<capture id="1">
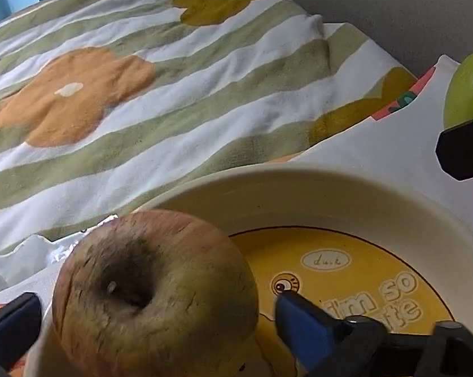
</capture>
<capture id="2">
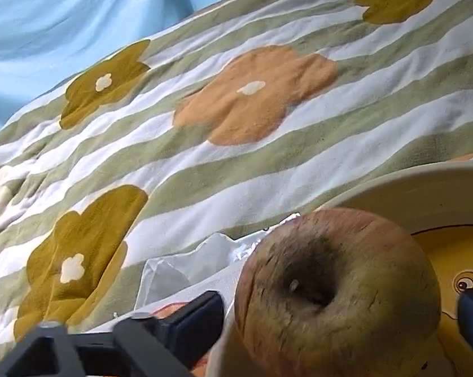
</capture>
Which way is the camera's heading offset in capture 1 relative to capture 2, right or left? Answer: right
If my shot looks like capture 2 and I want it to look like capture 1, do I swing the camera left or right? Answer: right
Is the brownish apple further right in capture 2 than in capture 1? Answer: yes
